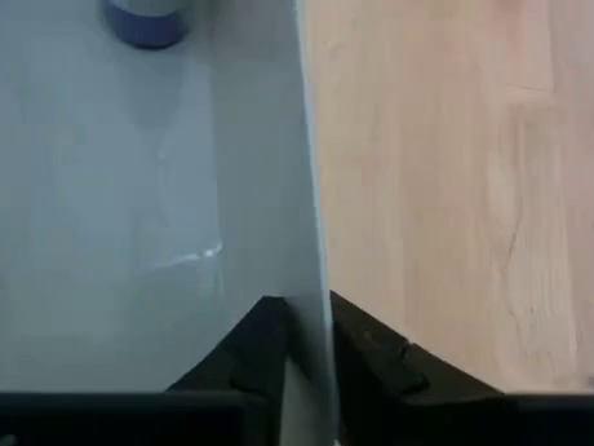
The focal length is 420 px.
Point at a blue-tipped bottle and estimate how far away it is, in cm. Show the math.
Location: (147, 21)
Edge pixels: (109, 24), (185, 24)
Span in the image = 185 - 109 = 76 px
Actual span ~ 2.7 cm
Distance from the camera = focal length * actual span / span in the image = 420 * 2.7 / 76 = 14.9 cm
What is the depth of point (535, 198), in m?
0.198
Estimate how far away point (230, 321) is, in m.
0.152
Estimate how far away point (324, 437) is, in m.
0.086
